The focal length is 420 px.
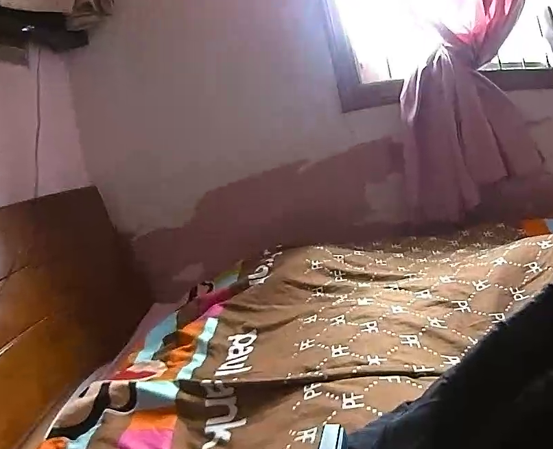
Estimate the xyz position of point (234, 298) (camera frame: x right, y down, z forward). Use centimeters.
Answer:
(-10.3, 17.7, 102.2)

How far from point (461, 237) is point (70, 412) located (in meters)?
1.060

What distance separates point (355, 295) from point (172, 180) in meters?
0.867

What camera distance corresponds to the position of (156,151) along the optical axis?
4.695 feet

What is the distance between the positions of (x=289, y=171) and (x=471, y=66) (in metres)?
0.698

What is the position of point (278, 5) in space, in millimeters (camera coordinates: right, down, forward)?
(-34, -753, 1305)

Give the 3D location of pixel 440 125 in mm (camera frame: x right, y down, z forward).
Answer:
(479, -325, 1209)

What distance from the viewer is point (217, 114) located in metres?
1.389

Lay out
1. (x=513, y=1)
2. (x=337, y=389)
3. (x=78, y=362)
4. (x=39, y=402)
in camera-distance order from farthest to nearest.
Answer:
(x=513, y=1), (x=78, y=362), (x=39, y=402), (x=337, y=389)

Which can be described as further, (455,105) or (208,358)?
(455,105)

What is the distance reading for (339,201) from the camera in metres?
1.375

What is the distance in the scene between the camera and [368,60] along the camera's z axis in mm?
1320

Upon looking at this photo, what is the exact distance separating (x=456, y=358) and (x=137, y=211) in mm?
1238

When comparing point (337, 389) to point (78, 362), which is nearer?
point (337, 389)

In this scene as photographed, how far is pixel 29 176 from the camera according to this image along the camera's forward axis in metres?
1.088

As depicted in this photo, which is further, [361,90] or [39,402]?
[361,90]

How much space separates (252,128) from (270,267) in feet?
1.712

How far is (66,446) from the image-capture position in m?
0.584

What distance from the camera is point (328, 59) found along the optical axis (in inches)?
51.71

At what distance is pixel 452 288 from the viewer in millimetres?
684

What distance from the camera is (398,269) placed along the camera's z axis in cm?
98.0

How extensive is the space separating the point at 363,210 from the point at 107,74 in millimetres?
1060

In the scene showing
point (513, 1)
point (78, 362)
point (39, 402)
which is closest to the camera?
point (39, 402)
